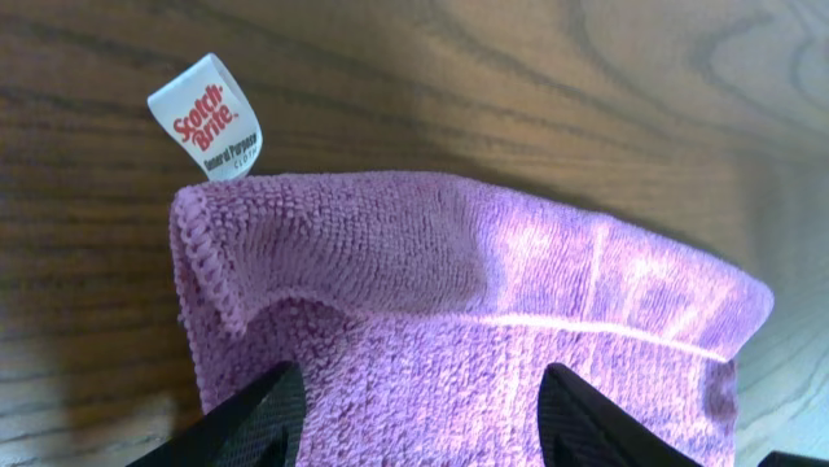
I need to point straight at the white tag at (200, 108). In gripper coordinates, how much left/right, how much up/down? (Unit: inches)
2.0in left / 2.2in up

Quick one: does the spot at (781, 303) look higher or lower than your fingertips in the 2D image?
higher

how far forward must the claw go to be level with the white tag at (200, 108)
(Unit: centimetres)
3.1cm

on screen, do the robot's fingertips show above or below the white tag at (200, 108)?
below

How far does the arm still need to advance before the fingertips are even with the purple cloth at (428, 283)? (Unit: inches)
0.9in

